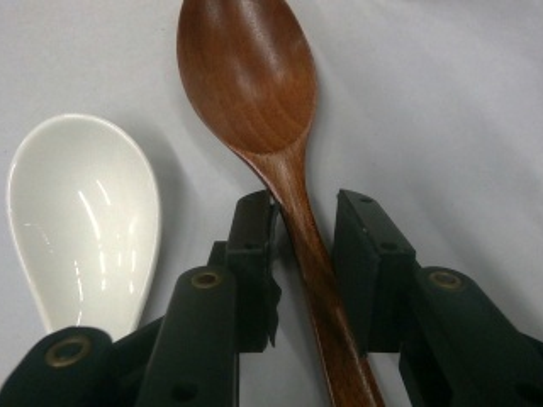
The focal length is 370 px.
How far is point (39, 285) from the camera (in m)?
0.107
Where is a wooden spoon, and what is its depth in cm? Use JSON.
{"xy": [245, 51], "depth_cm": 9.9}
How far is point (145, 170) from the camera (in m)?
0.103
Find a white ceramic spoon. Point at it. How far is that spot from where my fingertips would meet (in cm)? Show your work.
Where the fingertips would meet: at (296, 224), depth: about 11.2 cm
White ceramic spoon: at (83, 207), depth: about 11.0 cm
Forward = object depth - fingertip depth = 11.0 - 11.2 = -0.2 cm
Right of the fingertips: about -6.4 cm
Down from the fingertips: about -0.5 cm
Total distance = sqrt(forward^2 + right^2 + down^2) = sqrt((-0.2)^2 + (-6.4)^2 + (-0.5)^2) = 6.4 cm
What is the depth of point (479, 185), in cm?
11.4
